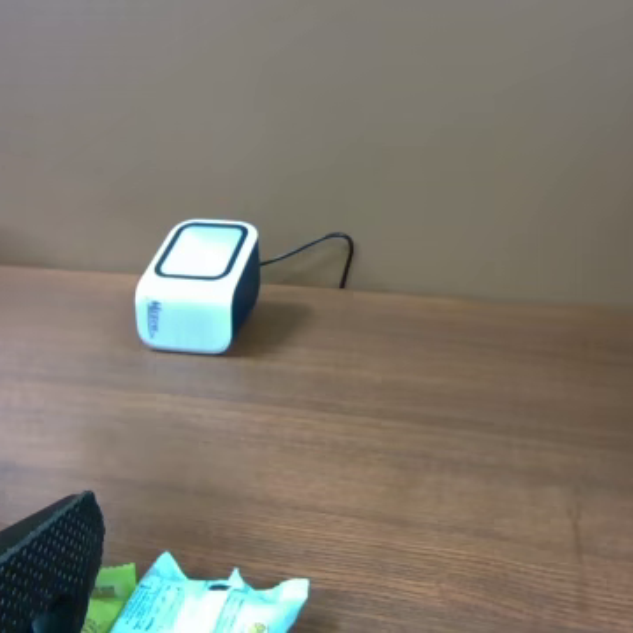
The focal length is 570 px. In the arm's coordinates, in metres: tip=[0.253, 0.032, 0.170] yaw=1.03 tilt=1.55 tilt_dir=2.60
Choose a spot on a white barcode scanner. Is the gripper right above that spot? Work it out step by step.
White barcode scanner: at (199, 282)
Spot straight below the gripper: below the picture
Offset right in the picture ≈ -0.151 m
Offset up in the picture ≈ 0.384 m
Picture right, in the arm's axes = (cos(yaw), sin(yaw)) = (cos(1.03), sin(1.03)) = (0.515, 0.857)
Picture up, in the arm's axes = (-sin(yaw), cos(yaw)) = (-0.857, 0.515)
Move = offset right · picture right + offset up · picture up = -0.151 · (0.515, 0.857) + 0.384 · (-0.857, 0.515) = (-0.407, 0.068) m
Target = tip + move = (0.253, 0.032) + (-0.407, 0.068) = (-0.154, 0.100) m
Length of the move = √((-0.407)² + 0.068²) = 0.413 m
Lined up (within 0.02 m)? 0.413 ≥ 0.02, so no
